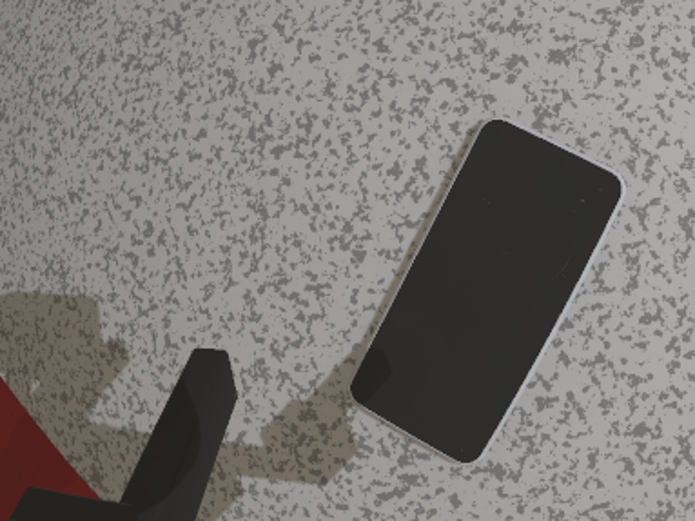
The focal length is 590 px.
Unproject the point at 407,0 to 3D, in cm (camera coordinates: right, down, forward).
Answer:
(2.8, -13.0, 27.4)

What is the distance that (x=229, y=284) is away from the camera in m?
0.31

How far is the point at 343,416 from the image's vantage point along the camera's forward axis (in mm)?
287

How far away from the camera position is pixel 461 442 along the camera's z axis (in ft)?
0.85

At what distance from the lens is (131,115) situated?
337 mm

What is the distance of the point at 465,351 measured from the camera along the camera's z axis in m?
0.26

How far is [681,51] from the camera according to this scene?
22.7 centimetres

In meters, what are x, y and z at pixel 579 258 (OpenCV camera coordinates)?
(0.099, 0.000, 0.239)

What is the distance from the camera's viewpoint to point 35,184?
1.213 ft

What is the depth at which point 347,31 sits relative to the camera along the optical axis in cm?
28.6

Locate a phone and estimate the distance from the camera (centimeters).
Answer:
[487, 289], 25.3 centimeters
